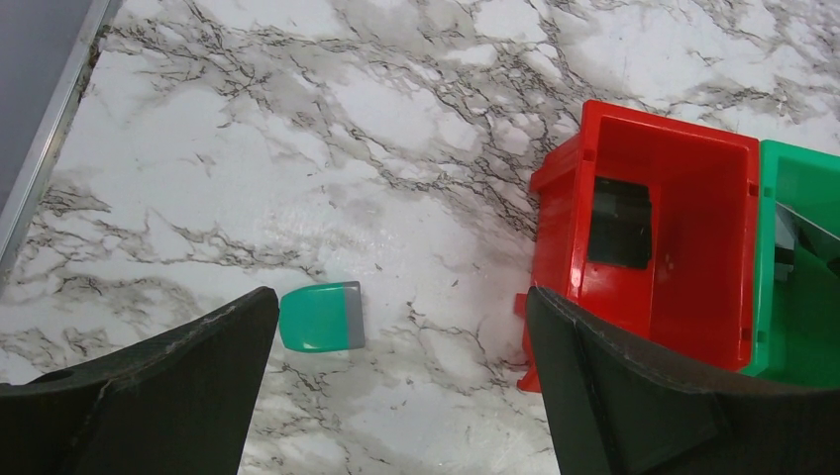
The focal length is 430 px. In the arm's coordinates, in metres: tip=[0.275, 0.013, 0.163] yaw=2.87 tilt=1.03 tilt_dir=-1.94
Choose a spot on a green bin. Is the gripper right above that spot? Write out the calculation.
Green bin: pixel (794, 304)
Spot straight below the gripper: (377, 301)
Offset right in the image ~ 0.330 m
Offset up in the image ~ -0.004 m
Image right, in the arm's axes = (cos(yaw), sin(yaw)) = (cos(2.87), sin(2.87)) = (-0.963, 0.268)
Image up, in the arm's axes = (-sin(yaw), cos(yaw)) = (-0.268, -0.963)
Move = offset right * image right + offset up * image up = 0.330 * (-0.963, 0.268) + (-0.004) * (-0.268, -0.963) = (-0.317, 0.092) m
Target = tip + move = (0.275, 0.013) + (-0.317, 0.092) = (-0.042, 0.105) m
Length of the move = sqrt((-0.317)**2 + 0.092**2) = 0.330 m
Lined up (within 0.02 m)? 0.330 >= 0.02, so no
